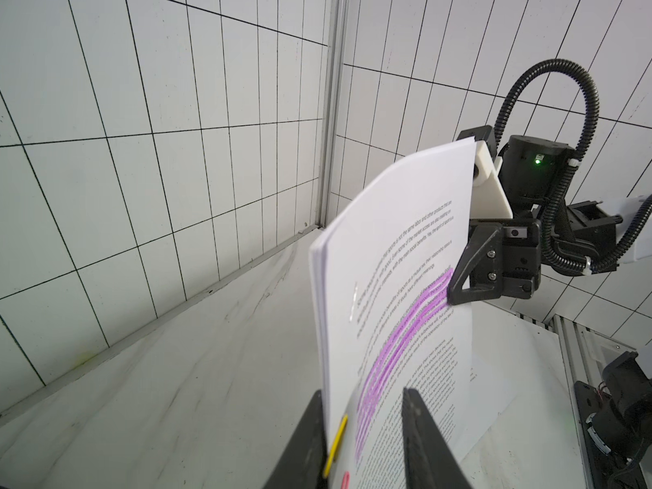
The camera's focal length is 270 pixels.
(1) Who is nearer to the camera, the point at [467, 275] or the point at [201, 263]?
Solution: point at [467, 275]
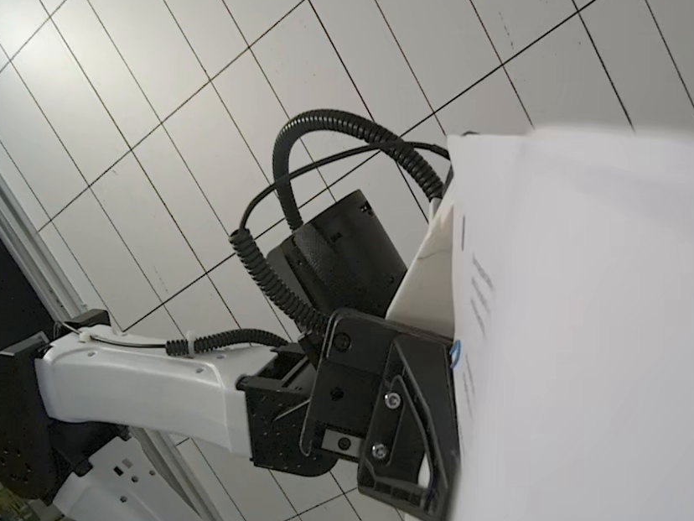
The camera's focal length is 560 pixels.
(2) Who is nearer to the camera, the point at [129, 399] or the point at [209, 39]?
Solution: point at [129, 399]
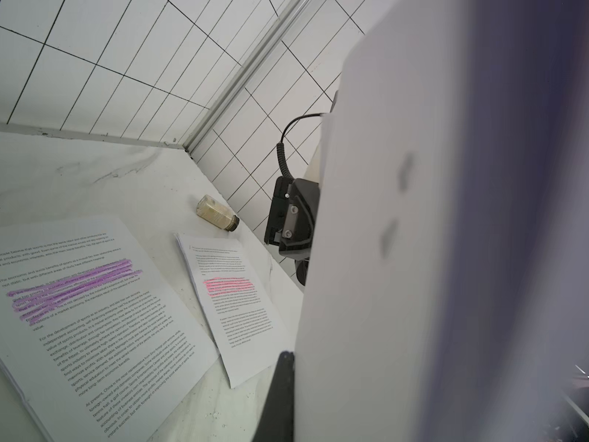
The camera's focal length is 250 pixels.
(3) Who is nearer to the camera, the point at [120, 138] or the point at [267, 37]?
Solution: point at [120, 138]
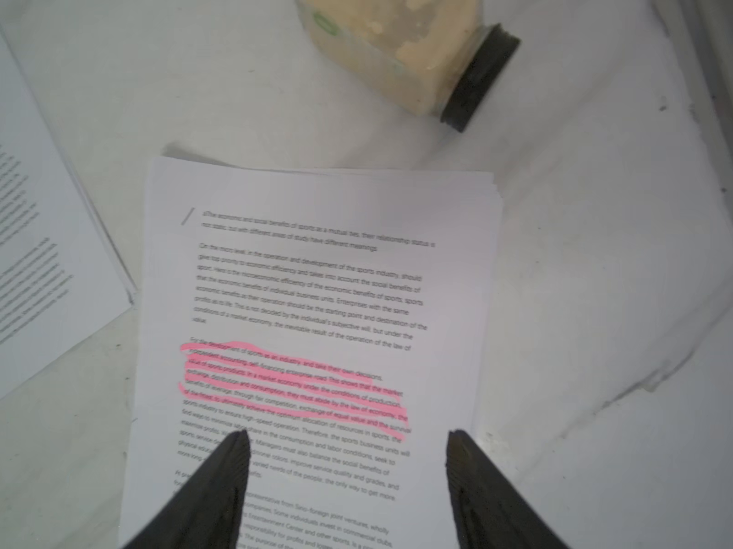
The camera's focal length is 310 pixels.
(4) Who is nearer to the camera, the point at [474, 422] or the point at [457, 462]?
Solution: point at [457, 462]
